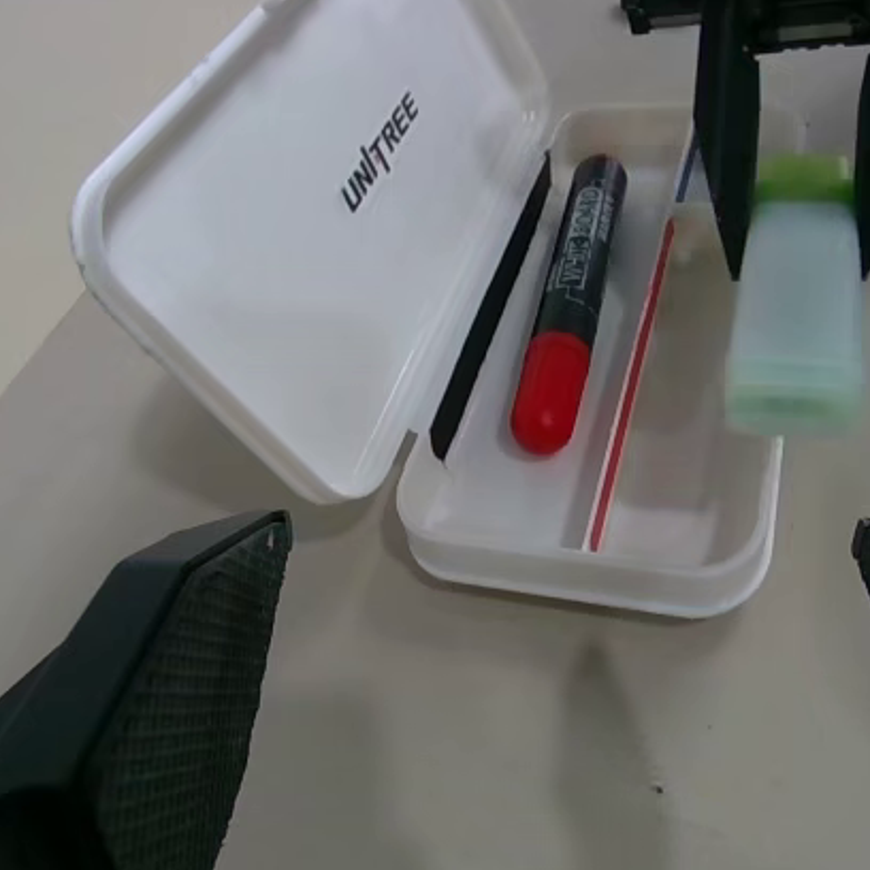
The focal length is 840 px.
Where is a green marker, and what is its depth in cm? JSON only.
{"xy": [798, 297], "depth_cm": 16.5}
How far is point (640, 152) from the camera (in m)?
0.295
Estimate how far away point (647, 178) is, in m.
0.289
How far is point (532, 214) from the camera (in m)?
0.271
